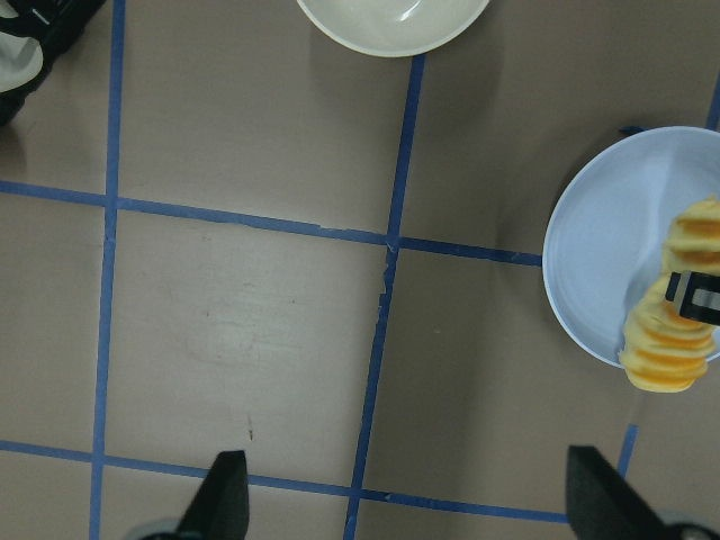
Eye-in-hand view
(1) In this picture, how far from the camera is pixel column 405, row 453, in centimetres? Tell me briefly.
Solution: The estimated depth of pixel column 405, row 453 from the camera is 48.2 centimetres.
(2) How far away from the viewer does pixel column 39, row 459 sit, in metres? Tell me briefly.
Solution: In this image, the depth of pixel column 39, row 459 is roughly 0.484 metres.
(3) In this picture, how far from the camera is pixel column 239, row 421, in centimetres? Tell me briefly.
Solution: Measured from the camera, pixel column 239, row 421 is 47.7 centimetres away.
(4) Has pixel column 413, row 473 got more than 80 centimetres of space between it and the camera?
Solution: no
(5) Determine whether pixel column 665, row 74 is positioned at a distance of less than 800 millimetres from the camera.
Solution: yes
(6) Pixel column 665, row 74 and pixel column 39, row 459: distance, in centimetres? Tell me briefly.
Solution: The distance of pixel column 665, row 74 from pixel column 39, row 459 is about 64.3 centimetres.
